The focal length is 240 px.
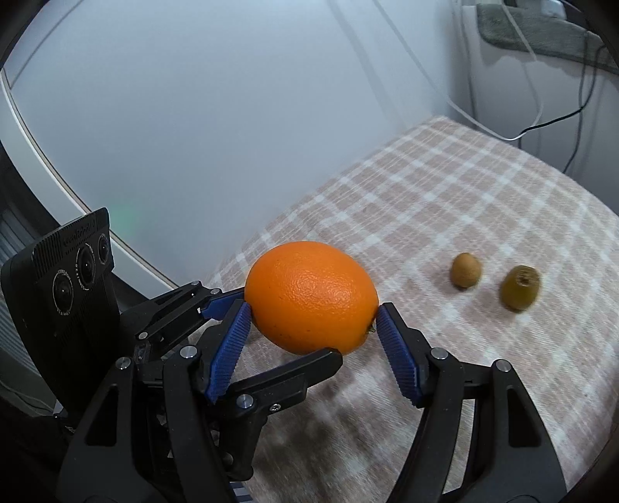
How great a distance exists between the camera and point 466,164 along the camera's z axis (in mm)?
224

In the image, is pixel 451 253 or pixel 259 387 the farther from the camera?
pixel 451 253

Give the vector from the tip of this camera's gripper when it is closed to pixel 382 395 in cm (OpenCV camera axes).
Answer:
(4.6, 6.4, 0.1)

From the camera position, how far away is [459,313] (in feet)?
0.472

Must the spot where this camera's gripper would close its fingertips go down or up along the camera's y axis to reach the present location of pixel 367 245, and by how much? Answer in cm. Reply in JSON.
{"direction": "up", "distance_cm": 3.6}

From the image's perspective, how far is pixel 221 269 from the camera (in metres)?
0.284

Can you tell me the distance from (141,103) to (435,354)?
29.0 centimetres

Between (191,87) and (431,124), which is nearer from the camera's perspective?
(191,87)

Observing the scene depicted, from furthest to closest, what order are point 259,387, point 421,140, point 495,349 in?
point 421,140, point 495,349, point 259,387

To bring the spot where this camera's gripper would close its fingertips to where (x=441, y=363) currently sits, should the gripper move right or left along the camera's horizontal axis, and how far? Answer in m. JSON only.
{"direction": "right", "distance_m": 0.044}

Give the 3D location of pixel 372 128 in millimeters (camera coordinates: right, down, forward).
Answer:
(83, -158, 291)

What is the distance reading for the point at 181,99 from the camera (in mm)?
177

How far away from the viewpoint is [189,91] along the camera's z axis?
0.577 ft

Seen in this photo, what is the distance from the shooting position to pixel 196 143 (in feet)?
0.693

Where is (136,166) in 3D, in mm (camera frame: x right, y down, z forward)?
(-184, -82, 190)

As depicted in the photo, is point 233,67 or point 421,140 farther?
point 421,140

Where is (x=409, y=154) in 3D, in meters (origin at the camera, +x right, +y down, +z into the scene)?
(0.126, -0.116, 0.273)

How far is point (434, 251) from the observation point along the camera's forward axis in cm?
18.2

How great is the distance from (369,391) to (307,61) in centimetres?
31.2

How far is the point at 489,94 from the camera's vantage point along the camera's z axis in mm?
290

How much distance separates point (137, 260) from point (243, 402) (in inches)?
10.16

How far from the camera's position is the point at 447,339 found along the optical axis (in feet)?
0.444

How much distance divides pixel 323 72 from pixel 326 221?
6.88 inches

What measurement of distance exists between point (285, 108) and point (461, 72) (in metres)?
0.357

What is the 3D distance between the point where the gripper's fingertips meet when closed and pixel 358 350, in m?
0.060

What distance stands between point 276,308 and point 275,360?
0.319 ft

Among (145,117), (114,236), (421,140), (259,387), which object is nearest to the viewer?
(259,387)
